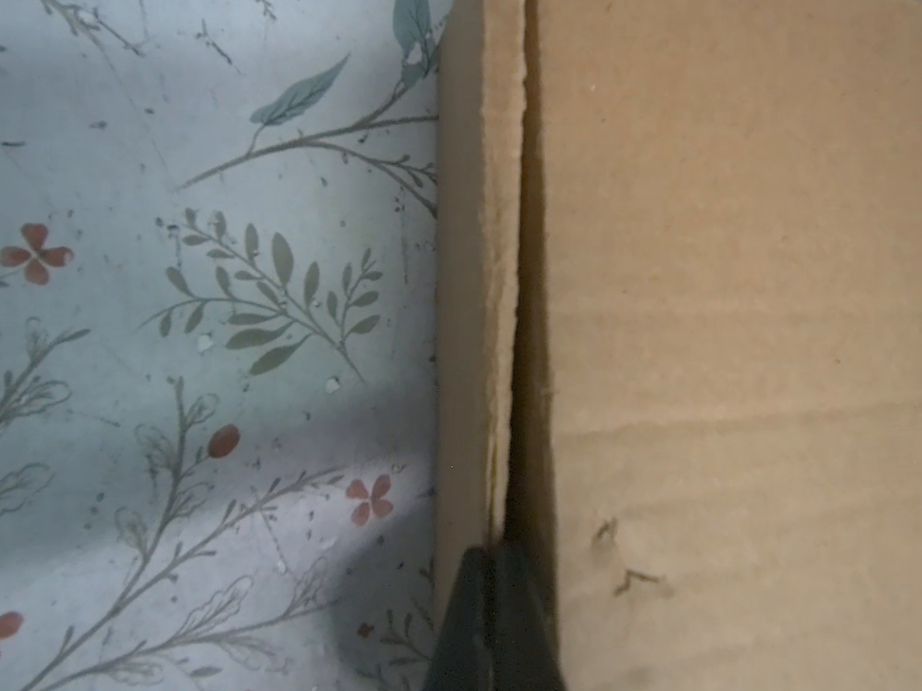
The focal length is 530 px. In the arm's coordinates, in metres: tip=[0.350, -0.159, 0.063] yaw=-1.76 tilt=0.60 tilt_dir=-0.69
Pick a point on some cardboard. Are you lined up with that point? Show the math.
Cardboard: at (874, 256)
Where the gripper would land if lowered straight down: (429, 493)
Offset right in the picture: about 0.091 m
Offset up in the picture: about 0.056 m
Picture right, in the arm's axes = (cos(yaw), sin(yaw)) = (cos(-1.76), sin(-1.76)) = (-0.188, -0.982)
Picture up, in the arm's axes = (-sin(yaw), cos(yaw)) = (0.982, -0.188)
Move = offset right * picture right + offset up * picture up = 0.091 * (-0.188, -0.982) + 0.056 * (0.982, -0.188) = (0.038, -0.100) m
Goal = tip + move = (0.350, -0.159) + (0.038, -0.100) = (0.388, -0.259) m
Distance to move = sqrt(0.038^2 + (-0.100)^2) = 0.107 m
Lined up (within 0.02 m)? 0.107 >= 0.02, so no
